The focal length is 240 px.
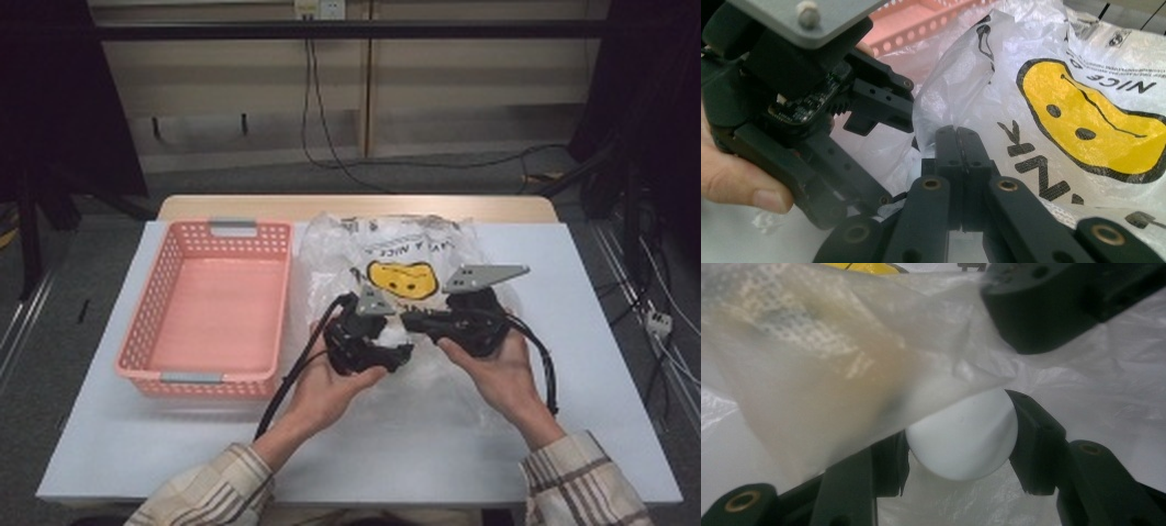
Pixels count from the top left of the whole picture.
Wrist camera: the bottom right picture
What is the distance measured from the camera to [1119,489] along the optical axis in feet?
0.17

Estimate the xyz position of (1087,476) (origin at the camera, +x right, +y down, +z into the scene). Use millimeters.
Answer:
(37, 19, 56)

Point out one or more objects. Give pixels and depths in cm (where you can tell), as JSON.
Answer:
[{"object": "white ball", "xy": [963, 435], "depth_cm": 8.5}, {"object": "plastic bag", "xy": [811, 361]}]

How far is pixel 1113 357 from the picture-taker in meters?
0.21

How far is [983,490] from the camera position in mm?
145

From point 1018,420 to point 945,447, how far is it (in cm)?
2.8

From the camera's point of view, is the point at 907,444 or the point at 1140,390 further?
the point at 1140,390

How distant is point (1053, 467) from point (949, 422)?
0.04 m

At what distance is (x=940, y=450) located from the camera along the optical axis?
0.09 meters

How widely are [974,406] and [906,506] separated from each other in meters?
0.08

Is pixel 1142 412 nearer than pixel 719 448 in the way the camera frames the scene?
No

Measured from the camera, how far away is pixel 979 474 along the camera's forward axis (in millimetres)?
81

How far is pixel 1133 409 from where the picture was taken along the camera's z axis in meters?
0.19

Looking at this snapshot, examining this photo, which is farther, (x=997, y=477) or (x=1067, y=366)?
(x=1067, y=366)

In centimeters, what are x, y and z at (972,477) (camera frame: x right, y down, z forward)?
(1.3, 2.8, 8.1)

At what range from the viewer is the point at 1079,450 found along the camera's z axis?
0.07m

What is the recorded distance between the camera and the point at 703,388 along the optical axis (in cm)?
16.2

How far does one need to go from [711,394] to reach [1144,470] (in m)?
0.30
